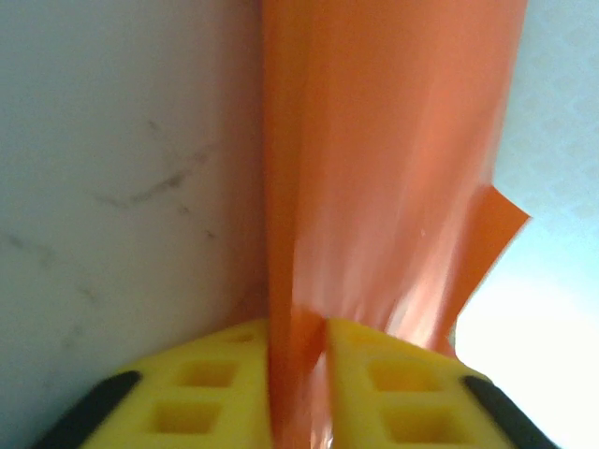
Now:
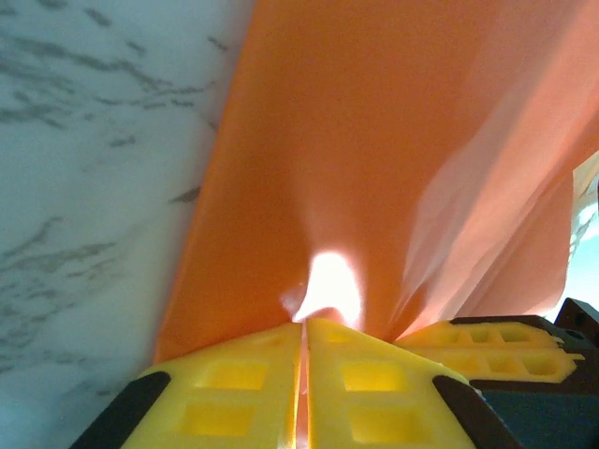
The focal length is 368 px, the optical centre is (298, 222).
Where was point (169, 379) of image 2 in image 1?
on the gripper
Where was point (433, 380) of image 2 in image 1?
on the gripper
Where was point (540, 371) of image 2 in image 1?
out of view
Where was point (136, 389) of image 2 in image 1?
on the gripper
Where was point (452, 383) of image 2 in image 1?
on the gripper
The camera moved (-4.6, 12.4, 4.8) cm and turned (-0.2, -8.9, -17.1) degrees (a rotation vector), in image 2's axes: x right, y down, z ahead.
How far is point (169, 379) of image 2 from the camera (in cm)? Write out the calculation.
In image 1: it moves with the camera, so can't triangulate
Estimated depth ≈ 6.3 cm
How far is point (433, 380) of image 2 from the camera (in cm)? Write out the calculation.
In image 1: it moves with the camera, so can't triangulate
Estimated depth ≈ 6.3 cm
